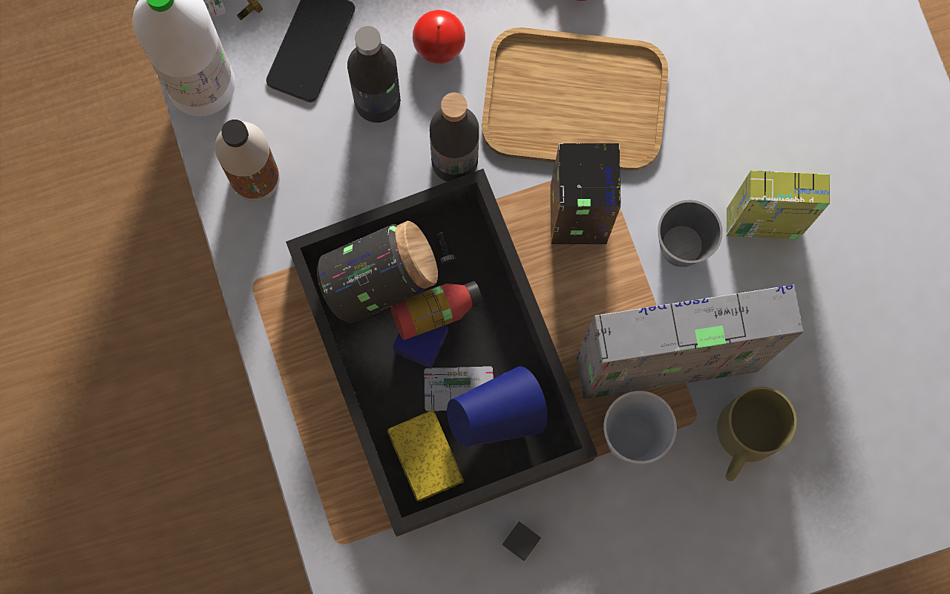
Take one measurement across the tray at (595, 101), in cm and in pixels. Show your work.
Real size ~ 23.2 cm
Edge pixels: (486, 89), (664, 109)
Size in pixels = sqrt((664 - 486)**2 + (109 - 89)**2) = 179 px
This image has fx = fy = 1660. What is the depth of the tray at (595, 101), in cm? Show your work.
Depth = focal length * real size / size in pixels = 1660 * 23.2 / 179 = 215.2 cm
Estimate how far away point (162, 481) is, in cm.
276.2
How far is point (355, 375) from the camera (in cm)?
207.1
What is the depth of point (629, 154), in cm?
213.0
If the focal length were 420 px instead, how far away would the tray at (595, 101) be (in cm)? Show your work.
Depth = focal length * real size / size in pixels = 420 * 23.2 / 179 = 54.4 cm
